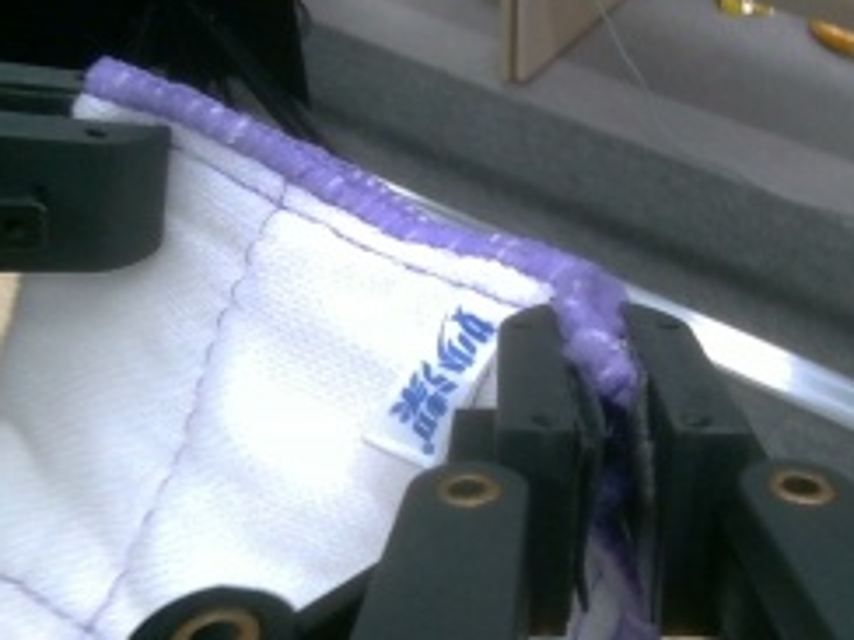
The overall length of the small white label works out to 23 millimeters.
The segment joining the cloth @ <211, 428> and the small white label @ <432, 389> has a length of 34 millimeters.
